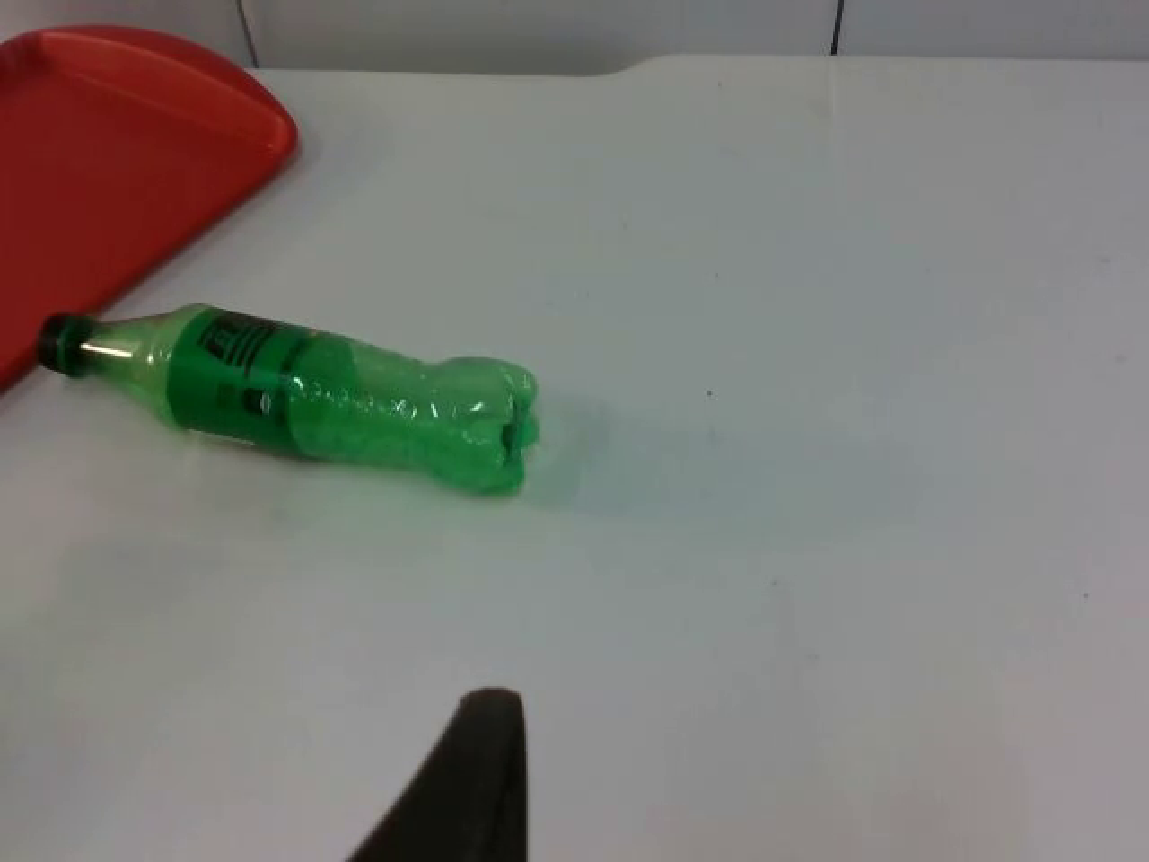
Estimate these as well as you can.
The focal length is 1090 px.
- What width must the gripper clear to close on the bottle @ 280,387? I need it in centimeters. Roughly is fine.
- 5 cm
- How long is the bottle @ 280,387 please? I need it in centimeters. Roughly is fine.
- 24 cm
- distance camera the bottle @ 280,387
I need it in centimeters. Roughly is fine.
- 47 cm
